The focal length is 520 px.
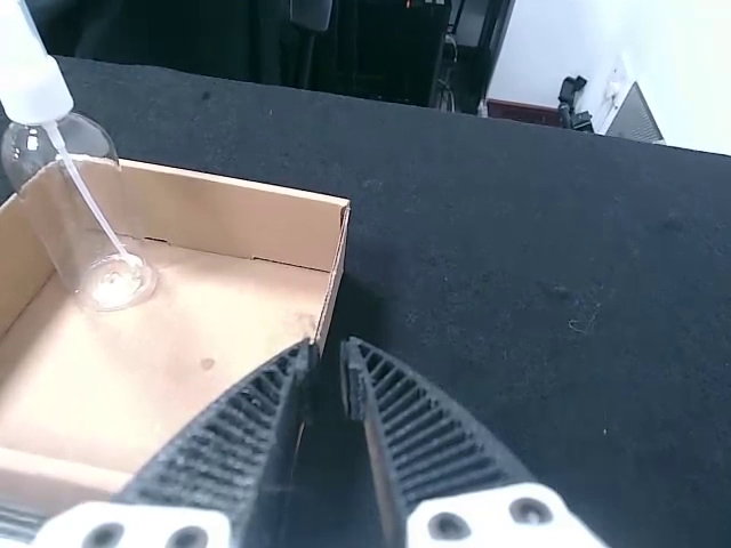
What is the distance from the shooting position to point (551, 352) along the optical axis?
25.4 cm

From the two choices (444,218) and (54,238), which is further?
(444,218)

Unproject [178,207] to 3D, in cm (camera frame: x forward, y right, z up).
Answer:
(26.2, -9.1, 2.9)

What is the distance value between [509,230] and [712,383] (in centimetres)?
12.5

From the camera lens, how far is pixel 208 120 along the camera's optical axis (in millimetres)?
348

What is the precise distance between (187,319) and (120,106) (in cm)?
18.0

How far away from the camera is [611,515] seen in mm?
209

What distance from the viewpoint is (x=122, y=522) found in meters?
0.073

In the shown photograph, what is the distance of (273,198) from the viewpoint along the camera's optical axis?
24.5 cm

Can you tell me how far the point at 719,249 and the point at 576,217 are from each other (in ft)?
0.275

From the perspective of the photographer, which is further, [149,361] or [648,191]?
[648,191]

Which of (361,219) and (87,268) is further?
(361,219)

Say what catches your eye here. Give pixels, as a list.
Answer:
- brown cardboard box (331, 244)

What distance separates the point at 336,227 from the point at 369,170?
8.9cm

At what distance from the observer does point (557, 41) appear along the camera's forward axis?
1.588 meters

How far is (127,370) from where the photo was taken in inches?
9.28

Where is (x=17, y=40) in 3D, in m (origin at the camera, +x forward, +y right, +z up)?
(0.181, -0.120, 0.079)

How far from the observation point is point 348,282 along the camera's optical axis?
27.2 cm
